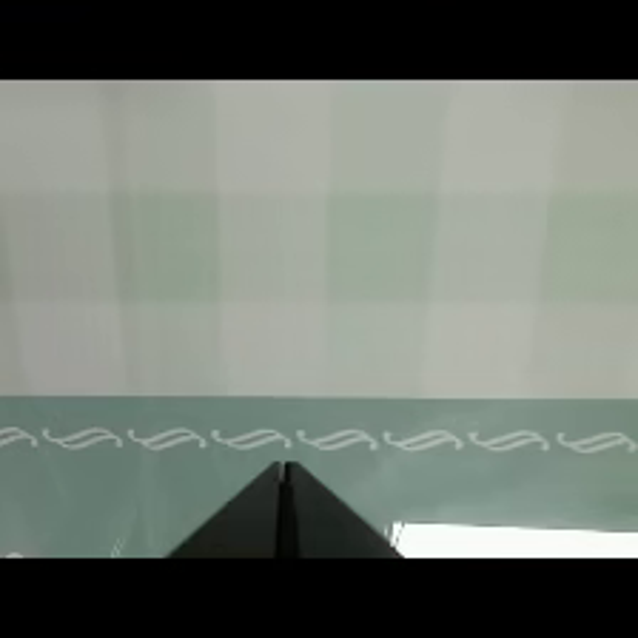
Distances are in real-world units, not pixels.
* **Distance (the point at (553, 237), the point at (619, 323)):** 1.9 in
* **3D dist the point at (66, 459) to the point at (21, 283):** 3.2 in
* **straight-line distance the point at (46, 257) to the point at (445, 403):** 6.9 in
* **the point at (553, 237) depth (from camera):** 10.1 in
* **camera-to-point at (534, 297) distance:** 10.5 in
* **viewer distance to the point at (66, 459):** 11.5 in
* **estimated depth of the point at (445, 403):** 11.1 in
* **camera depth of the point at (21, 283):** 10.3 in
